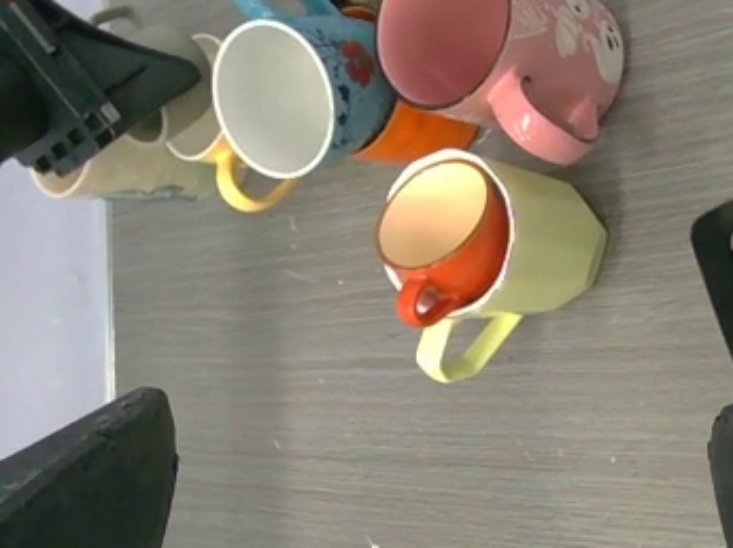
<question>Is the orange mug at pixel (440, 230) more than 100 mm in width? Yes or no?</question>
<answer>no</answer>
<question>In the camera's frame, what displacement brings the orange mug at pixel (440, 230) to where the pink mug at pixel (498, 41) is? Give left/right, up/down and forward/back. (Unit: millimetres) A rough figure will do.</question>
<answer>right 27 mm, up 88 mm, back 11 mm</answer>
